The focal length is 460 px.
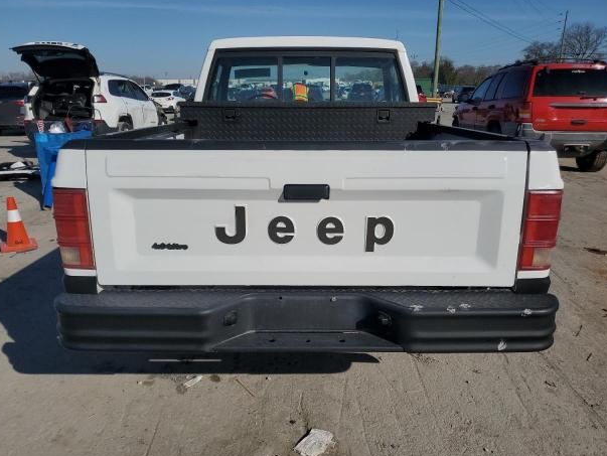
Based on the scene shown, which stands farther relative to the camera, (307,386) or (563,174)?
(563,174)

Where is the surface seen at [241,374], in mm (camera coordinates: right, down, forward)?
(-415, 975, 3071)

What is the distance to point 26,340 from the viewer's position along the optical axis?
11.3 feet

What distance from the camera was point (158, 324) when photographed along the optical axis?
2.10 metres

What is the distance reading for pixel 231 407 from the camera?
9.02 ft

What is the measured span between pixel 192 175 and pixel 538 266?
168 cm

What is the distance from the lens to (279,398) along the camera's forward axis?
284 cm

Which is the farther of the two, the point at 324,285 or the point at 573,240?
the point at 573,240

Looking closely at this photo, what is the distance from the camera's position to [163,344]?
2.14m

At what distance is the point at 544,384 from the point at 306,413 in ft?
5.12

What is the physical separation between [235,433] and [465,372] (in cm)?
159

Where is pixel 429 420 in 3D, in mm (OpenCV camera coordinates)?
(717, 1097, 2653)

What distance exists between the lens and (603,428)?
8.46 ft

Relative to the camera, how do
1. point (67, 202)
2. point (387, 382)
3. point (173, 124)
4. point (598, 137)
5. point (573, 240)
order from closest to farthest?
point (67, 202)
point (387, 382)
point (173, 124)
point (573, 240)
point (598, 137)

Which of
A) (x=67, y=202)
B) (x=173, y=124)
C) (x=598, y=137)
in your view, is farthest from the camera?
(x=598, y=137)

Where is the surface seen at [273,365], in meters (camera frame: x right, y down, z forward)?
(-0.21, 0.95, 3.20)

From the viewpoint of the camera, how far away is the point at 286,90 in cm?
436

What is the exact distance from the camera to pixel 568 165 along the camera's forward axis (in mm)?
11720

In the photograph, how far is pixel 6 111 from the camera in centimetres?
1574

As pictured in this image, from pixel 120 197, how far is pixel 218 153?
1.67 ft

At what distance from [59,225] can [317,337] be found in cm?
131

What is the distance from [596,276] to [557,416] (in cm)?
270

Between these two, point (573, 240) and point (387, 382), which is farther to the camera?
point (573, 240)
